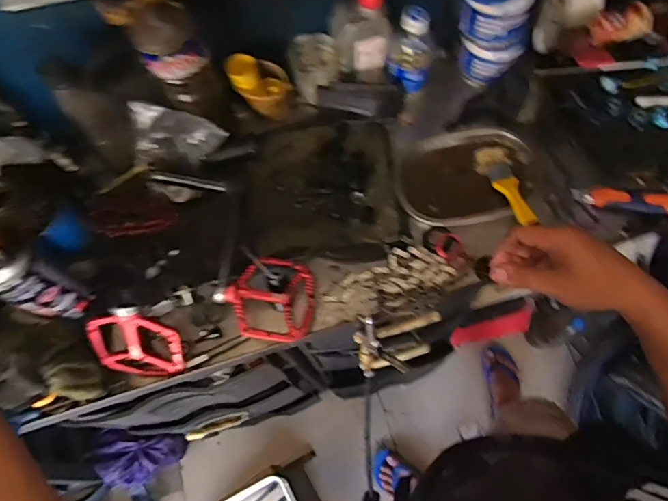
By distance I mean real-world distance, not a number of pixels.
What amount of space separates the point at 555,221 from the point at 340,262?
1.073 ft

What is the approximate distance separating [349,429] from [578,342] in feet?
2.450

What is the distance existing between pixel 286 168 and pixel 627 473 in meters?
0.606

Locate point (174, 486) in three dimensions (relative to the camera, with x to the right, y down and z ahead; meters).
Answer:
(-0.447, 0.665, 1.411)

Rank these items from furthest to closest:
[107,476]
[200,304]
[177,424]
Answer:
[107,476] → [177,424] → [200,304]

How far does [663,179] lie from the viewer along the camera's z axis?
70.6cm

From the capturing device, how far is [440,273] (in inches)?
26.83

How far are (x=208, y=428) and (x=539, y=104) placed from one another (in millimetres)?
816

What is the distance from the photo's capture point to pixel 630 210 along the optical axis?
0.682m

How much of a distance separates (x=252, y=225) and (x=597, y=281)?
459 millimetres

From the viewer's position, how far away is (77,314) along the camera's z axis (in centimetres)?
68.9

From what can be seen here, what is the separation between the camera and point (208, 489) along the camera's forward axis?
141.3 cm

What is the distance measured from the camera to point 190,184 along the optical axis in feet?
2.427

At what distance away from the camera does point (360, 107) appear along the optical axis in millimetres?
771

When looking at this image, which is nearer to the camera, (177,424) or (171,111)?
(171,111)

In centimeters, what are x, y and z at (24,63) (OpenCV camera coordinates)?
(-40.2, -24.4, 67.6)

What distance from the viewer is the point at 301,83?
0.788m

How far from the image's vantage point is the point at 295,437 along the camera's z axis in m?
1.404

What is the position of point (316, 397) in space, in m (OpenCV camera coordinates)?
(-0.047, 0.433, 1.441)

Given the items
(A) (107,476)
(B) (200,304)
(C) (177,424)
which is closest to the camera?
(B) (200,304)

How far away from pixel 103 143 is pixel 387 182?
40.0 centimetres

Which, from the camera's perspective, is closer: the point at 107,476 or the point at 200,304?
the point at 200,304
